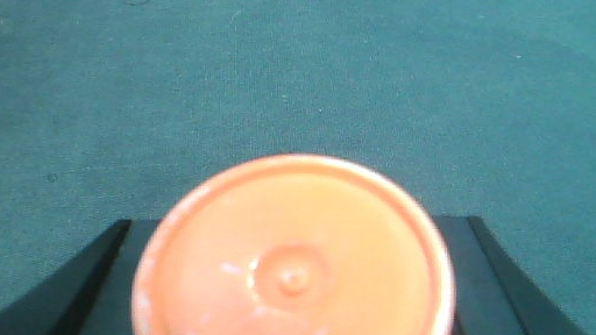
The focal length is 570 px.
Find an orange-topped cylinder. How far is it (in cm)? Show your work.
Position in the image: (296, 277)
Opposite edges: (136, 275), (452, 275)
Size in pixels = 452 - 136 = 316 px
Physical size: about 4.5 cm
Distance from the camera = focal length * physical size / size in pixels = 570 * 4.5 / 316 = 8.1 cm
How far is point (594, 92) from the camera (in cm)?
53.8
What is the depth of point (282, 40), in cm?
60.1
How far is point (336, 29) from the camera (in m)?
0.610
